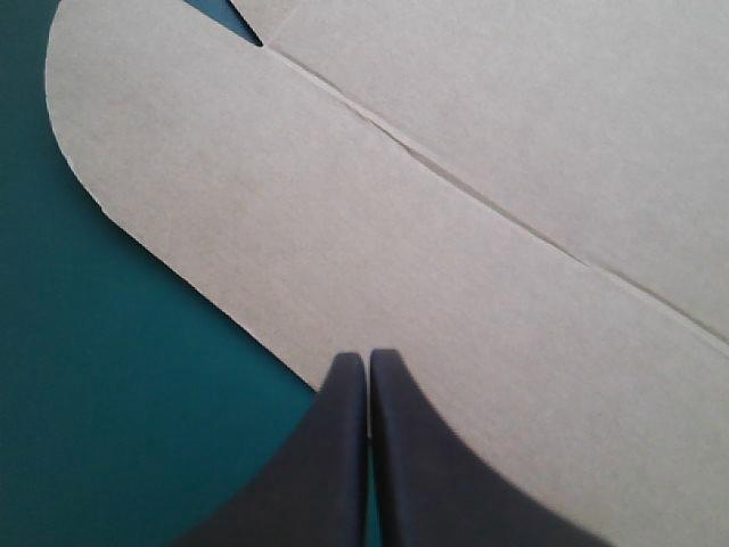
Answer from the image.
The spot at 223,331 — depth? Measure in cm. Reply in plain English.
The depth is 21.3 cm.
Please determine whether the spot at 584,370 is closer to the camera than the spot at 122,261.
yep
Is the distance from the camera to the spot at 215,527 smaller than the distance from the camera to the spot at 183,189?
yep
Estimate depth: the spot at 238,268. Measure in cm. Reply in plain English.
Around 22.0 cm.
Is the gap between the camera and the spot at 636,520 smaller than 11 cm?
nope
